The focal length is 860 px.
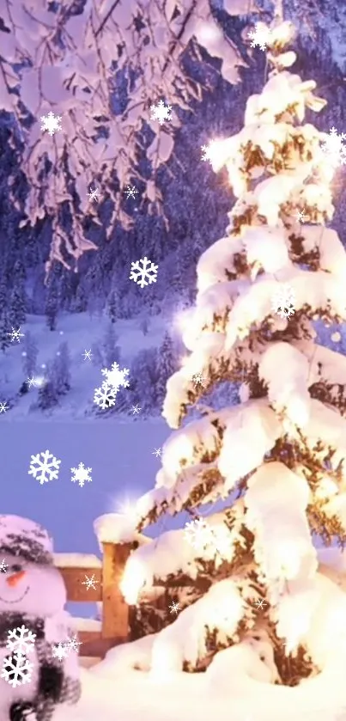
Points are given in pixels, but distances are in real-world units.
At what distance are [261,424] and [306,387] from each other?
1.29 feet

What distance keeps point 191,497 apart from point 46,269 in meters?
2.79

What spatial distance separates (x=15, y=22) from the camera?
2961mm

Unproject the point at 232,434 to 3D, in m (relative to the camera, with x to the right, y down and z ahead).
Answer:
(0.39, 0.49, 5.72)

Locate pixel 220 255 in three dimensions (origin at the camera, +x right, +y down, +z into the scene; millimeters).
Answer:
(338, -749, 6137)

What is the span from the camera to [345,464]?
18.6 feet

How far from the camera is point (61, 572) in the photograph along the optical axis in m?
6.48

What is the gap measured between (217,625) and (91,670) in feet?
3.48

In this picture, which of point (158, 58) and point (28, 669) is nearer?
point (158, 58)

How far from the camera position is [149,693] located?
217 inches

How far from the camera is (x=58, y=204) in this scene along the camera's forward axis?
3842 millimetres

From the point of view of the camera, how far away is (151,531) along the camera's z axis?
15.9m

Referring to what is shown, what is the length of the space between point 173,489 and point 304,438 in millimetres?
1008

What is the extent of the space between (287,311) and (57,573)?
235 cm

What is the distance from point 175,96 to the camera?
3.67 m

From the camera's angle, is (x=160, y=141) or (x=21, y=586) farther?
(x=21, y=586)

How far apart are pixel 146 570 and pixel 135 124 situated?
338 centimetres

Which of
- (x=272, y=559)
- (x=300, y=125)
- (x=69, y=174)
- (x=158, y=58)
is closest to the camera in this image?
(x=158, y=58)

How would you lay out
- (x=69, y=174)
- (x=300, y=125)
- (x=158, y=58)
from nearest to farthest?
1. (x=158, y=58)
2. (x=69, y=174)
3. (x=300, y=125)

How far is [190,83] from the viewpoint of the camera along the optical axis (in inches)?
154

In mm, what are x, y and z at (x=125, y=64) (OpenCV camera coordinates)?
(-197, -1233, 3570)

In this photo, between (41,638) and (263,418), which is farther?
(263,418)

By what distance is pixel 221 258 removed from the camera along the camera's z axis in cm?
613
